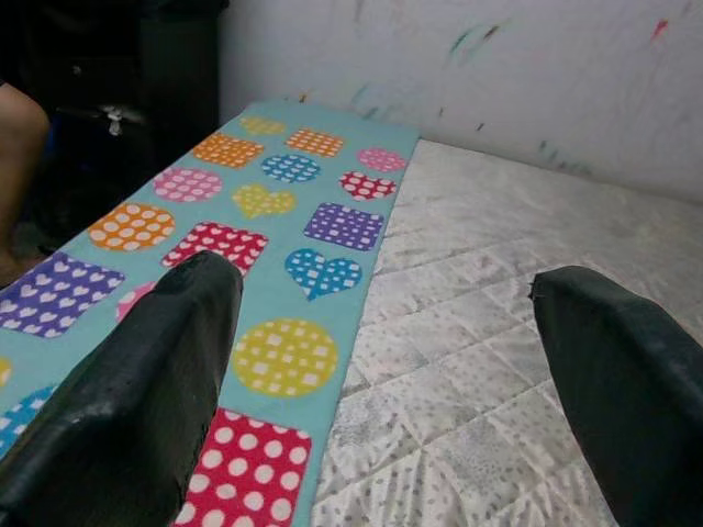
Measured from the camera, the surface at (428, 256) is 0.81 m away.
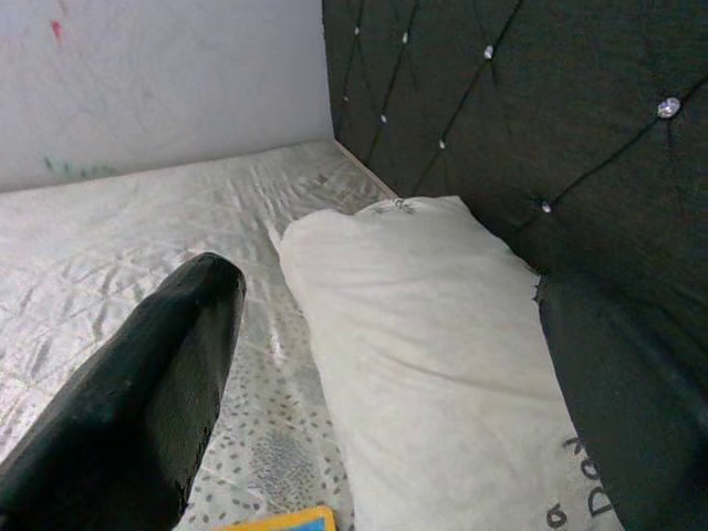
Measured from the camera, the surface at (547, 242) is 0.63 m away.
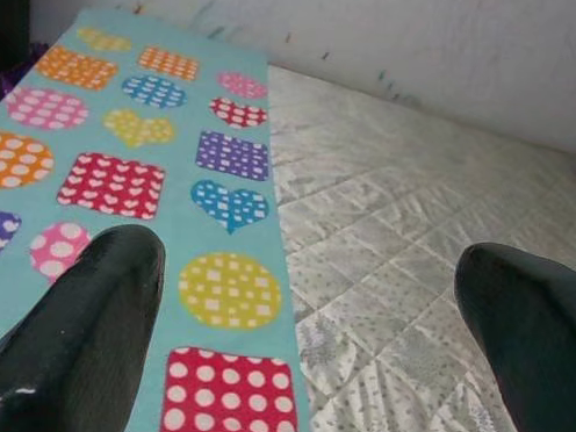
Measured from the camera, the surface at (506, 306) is 0.08 m away.
